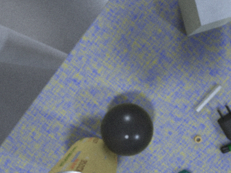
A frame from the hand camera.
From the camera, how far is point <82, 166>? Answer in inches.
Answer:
About 6.9 in.
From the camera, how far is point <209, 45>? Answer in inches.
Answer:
About 10.0 in.
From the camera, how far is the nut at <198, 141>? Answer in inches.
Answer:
About 10.1 in.
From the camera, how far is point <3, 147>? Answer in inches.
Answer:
About 11.1 in.
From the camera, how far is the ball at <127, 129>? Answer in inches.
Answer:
About 7.9 in.
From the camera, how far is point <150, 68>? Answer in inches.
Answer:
About 10.3 in.
